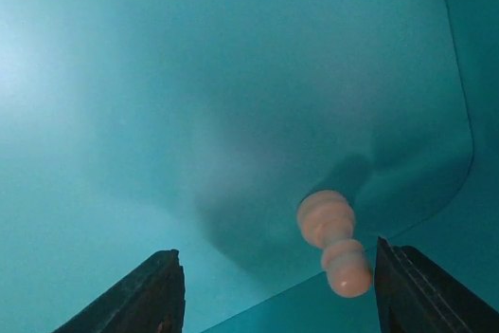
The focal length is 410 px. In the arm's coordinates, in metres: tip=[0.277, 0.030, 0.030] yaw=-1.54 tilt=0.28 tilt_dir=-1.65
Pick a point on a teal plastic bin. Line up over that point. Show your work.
Teal plastic bin: at (151, 51)
Going straight down, the gripper lands at: (267, 214)
Gap right in the image: about -0.023 m
Gap up in the image: about 0.050 m
Image right, in the arm's axes = (cos(yaw), sin(yaw)) = (cos(-1.54), sin(-1.54)) = (0.031, -1.000)
Image up, in the arm's axes = (-sin(yaw), cos(yaw)) = (1.000, 0.031)
Move = gap right * image right + gap up * image up = -0.023 * (0.031, -1.000) + 0.050 * (1.000, 0.031) = (0.049, 0.025) m
New position = tip + move = (0.277, 0.030) + (0.049, 0.025) = (0.326, 0.055) m
Length of the move = sqrt(0.049^2 + 0.025^2) = 0.055 m
Lined up already (within 0.02 m)? 0.055 >= 0.02, so no
